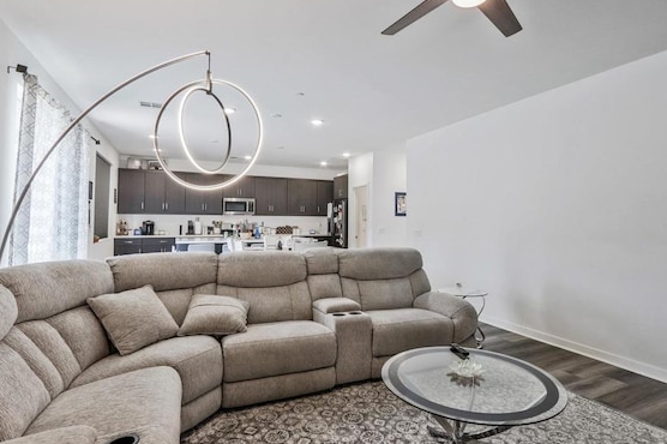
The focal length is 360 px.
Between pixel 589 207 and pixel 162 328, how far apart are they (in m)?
3.78

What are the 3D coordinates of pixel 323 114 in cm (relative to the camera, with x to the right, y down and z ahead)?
(-12, -140, 461)

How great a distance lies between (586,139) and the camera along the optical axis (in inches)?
131

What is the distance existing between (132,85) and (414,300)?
3.58 meters

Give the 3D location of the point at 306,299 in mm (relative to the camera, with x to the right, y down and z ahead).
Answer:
(-227, 666, 3116)

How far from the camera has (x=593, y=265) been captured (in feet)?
10.7

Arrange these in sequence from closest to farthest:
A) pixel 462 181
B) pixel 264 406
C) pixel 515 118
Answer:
1. pixel 264 406
2. pixel 515 118
3. pixel 462 181

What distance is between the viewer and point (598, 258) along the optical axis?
3234 mm

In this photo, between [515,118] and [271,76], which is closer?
[271,76]

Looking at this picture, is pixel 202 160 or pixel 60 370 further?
pixel 202 160

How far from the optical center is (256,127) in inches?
209

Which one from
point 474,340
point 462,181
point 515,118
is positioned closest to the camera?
point 474,340

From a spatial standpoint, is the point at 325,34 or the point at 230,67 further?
the point at 230,67

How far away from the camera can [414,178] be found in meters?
5.76

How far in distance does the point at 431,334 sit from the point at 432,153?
3.28 meters

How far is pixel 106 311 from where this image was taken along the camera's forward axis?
2.26 metres

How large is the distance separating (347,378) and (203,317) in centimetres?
114

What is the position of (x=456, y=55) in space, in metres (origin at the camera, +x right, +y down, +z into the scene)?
(1.04, -1.40, 2.90)

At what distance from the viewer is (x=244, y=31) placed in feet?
8.69

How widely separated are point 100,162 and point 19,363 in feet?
17.1

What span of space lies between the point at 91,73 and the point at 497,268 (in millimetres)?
4809

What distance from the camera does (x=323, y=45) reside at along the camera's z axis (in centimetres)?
279

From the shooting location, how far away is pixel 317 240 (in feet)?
27.9
